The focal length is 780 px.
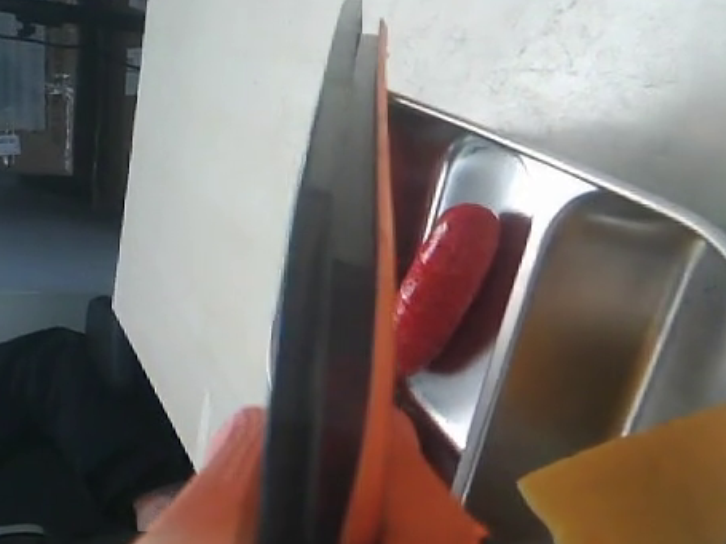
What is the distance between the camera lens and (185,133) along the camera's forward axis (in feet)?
2.289

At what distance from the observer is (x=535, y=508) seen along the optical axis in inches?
7.52

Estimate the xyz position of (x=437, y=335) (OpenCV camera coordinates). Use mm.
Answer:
(30, 25, 316)

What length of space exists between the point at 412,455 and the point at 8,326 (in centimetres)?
144.8

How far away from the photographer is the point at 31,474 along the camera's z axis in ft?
3.279

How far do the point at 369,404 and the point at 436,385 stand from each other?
0.862ft

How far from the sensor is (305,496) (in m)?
0.075

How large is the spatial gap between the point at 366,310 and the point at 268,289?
17.04 inches

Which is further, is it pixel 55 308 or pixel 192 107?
pixel 55 308

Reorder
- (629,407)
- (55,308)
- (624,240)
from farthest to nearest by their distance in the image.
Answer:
(55,308), (629,407), (624,240)

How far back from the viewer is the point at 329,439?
0.077 meters

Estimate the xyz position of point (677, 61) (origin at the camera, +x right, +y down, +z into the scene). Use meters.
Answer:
(0.093, -0.063, 0.240)

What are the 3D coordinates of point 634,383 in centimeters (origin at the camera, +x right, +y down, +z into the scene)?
(8.2, 3.4, 24.5)

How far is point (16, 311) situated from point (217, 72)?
0.953m

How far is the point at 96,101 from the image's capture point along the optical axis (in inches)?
74.63

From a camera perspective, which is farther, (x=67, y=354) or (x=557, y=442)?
(x=67, y=354)

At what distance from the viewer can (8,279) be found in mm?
1448

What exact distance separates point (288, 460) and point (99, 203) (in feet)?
6.666

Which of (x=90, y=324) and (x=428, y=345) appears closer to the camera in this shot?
(x=428, y=345)

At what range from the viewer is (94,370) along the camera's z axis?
40.67 inches

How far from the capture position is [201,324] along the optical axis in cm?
63.2

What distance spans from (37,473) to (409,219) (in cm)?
83.3

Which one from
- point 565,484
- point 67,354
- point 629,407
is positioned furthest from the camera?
point 67,354
